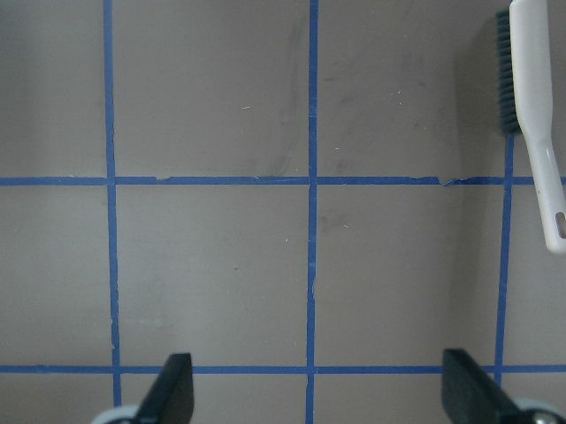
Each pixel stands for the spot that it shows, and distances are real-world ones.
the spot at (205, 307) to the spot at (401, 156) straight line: 12 in.
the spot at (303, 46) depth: 19 in.
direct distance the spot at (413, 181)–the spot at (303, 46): 8 in.
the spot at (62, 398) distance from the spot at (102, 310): 5 in.
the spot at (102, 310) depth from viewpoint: 20 in.
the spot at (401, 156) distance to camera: 19 in.
